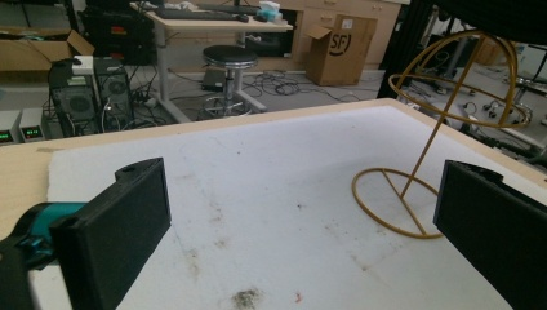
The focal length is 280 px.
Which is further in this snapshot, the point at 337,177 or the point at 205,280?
the point at 337,177

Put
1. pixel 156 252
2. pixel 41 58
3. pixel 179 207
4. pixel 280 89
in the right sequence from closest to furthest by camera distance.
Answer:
pixel 156 252, pixel 179 207, pixel 41 58, pixel 280 89

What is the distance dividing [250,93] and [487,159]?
2068 mm

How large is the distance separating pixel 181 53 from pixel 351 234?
100.84 inches

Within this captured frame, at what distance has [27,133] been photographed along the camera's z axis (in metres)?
1.358

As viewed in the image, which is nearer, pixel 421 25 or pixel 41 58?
pixel 421 25

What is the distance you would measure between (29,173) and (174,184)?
0.212 meters

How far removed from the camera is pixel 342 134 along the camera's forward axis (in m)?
0.611

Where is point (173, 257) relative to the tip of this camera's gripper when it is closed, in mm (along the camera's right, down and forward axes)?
(-122, 107, 199)

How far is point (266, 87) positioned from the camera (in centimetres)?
268.5

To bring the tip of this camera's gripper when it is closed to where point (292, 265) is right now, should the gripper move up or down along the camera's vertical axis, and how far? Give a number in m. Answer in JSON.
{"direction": "down", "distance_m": 0.121}

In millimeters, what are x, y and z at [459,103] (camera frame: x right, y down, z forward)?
(1984, -545, 2964)

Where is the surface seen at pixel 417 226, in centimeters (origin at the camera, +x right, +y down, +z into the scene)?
(20.7, 10.3, 40.3)

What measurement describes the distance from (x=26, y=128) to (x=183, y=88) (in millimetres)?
1192

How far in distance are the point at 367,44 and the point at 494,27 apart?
2.973m

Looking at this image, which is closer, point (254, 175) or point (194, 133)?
point (254, 175)

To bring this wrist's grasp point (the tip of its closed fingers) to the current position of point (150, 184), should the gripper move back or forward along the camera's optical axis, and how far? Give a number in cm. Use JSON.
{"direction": "back", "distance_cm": 3.5}

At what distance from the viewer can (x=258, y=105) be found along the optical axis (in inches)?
81.76

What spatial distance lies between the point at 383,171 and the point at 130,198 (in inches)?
19.75

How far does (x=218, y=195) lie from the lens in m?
0.404

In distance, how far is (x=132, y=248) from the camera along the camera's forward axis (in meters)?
0.069

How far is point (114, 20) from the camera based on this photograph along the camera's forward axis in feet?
7.839

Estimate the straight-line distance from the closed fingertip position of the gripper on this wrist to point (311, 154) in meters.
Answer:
0.419

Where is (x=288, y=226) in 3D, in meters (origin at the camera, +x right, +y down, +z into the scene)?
(0.019, 0.095, 0.373)

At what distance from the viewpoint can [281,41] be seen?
3.001 meters

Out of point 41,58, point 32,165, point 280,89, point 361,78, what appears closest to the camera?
point 32,165

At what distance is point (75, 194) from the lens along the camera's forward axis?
0.370 meters
